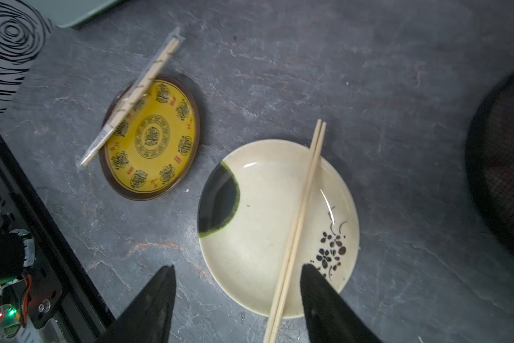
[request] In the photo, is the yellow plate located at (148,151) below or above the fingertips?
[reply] above
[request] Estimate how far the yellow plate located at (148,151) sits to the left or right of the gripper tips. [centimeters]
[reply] left by 11.7
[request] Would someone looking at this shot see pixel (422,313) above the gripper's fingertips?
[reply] no
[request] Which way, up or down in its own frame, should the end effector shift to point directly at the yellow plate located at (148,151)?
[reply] down
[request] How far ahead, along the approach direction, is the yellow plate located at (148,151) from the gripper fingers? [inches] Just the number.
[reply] 7.1
